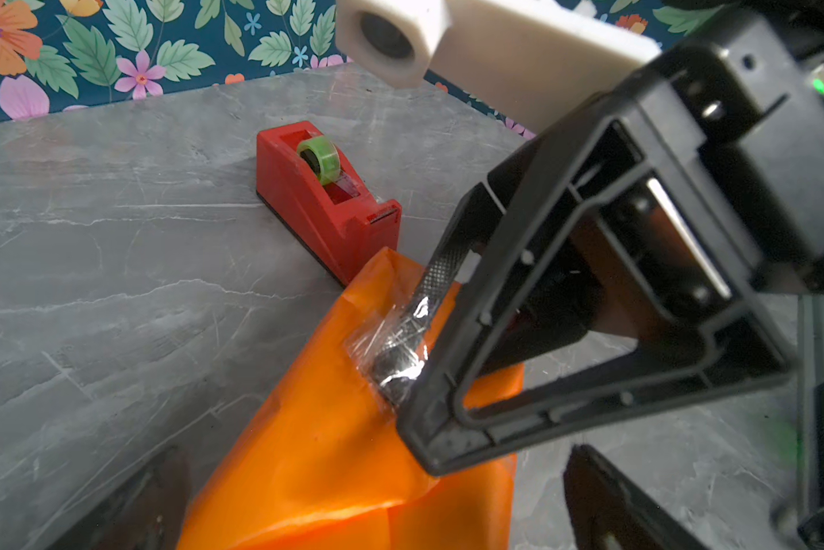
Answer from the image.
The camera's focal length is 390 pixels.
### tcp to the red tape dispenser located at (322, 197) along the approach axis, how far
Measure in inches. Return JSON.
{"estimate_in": 9.6}

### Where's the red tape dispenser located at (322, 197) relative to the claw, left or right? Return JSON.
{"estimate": "left"}

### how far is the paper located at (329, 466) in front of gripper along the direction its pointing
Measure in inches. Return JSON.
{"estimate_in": 0.4}

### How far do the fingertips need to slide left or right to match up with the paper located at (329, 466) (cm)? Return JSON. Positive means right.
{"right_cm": -1.6}

